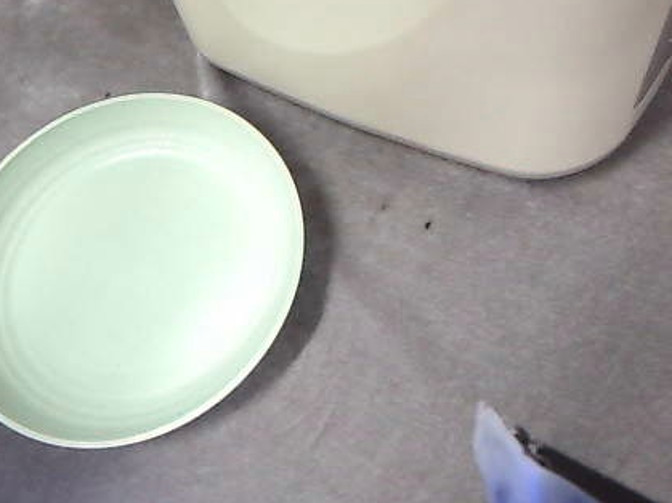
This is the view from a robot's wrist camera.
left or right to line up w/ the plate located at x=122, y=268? left
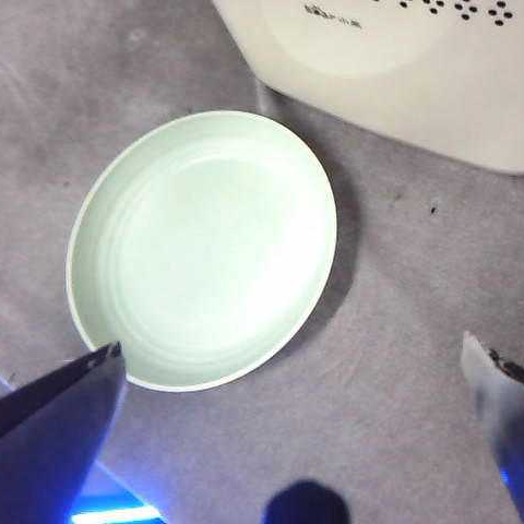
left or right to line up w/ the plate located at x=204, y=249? left
